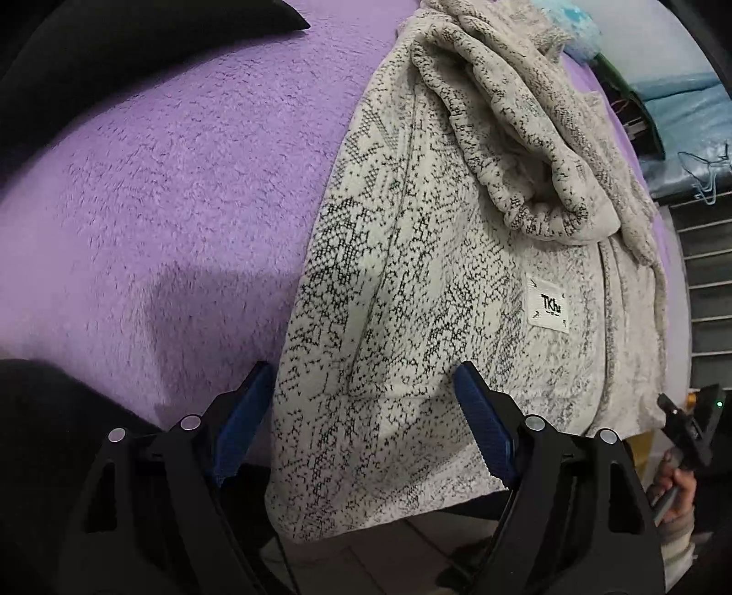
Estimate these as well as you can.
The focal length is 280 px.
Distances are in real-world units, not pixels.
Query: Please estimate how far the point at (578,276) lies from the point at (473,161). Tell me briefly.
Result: ~129 millimetres
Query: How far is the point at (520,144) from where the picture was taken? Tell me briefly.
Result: The depth is 107 millimetres.
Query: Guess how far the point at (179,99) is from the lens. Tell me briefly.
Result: It's roughly 76 millimetres from the lens.
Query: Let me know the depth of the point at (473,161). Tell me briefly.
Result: The point at (473,161) sits about 109 millimetres away.
